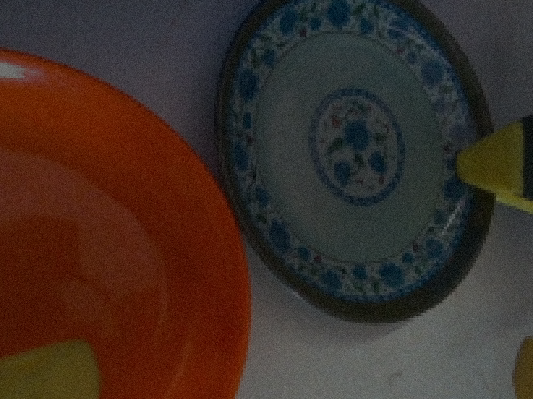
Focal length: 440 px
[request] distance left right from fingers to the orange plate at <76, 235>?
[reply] left by 71 mm
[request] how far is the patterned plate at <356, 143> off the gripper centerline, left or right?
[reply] right by 24 mm
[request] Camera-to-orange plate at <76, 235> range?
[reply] 135 mm
